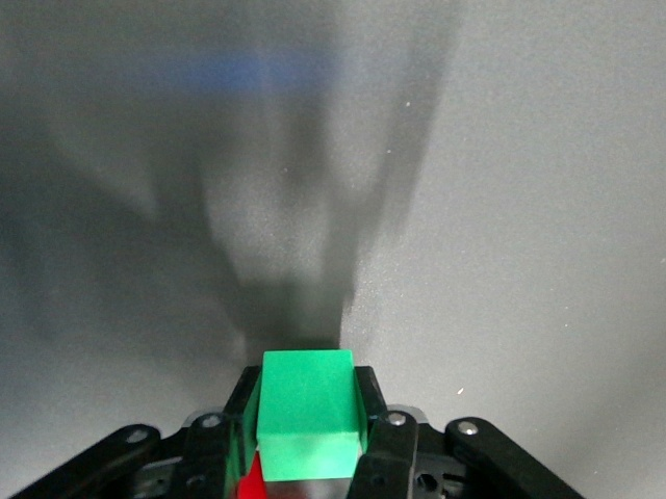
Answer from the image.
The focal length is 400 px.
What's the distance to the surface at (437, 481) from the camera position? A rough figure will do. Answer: 0.11 m
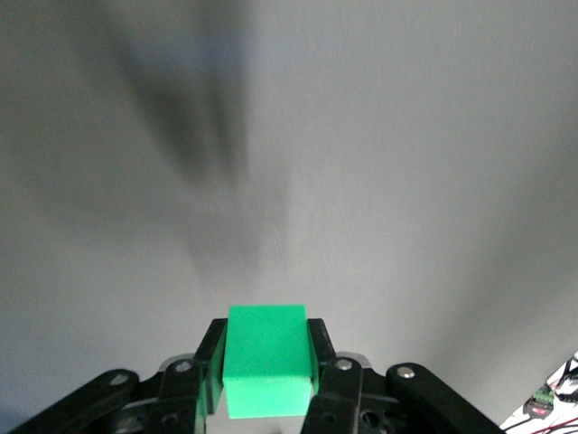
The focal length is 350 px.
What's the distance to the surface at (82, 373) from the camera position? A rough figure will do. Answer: 0.30 m
